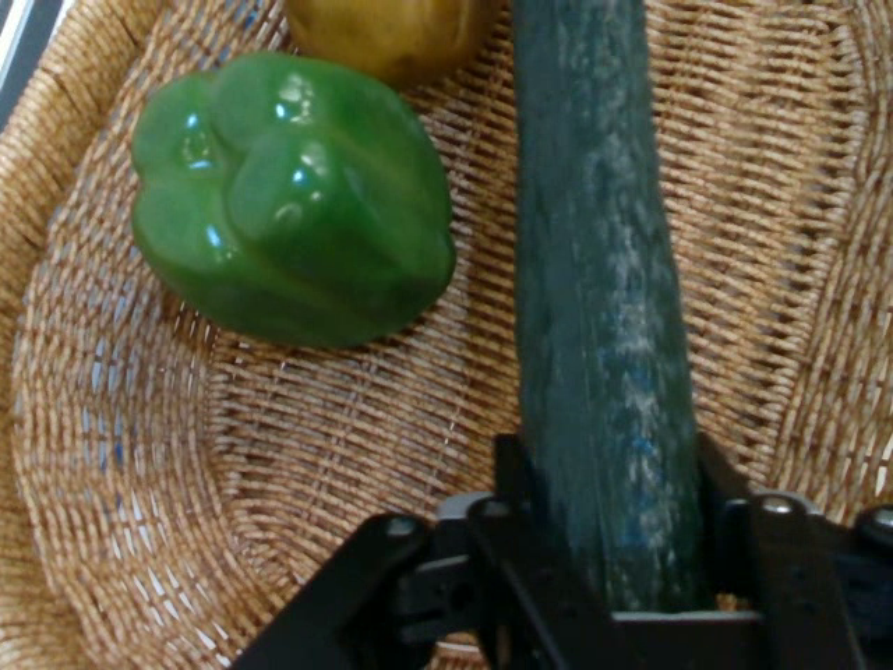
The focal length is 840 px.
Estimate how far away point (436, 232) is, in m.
0.236
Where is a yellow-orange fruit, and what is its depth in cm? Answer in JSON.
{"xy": [381, 31], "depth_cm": 24.9}
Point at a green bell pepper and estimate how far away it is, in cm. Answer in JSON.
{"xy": [295, 203], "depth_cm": 19.4}
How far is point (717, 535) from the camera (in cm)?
14.1
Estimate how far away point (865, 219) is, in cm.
25.6
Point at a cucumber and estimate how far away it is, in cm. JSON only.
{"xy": [603, 306], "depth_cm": 15.5}
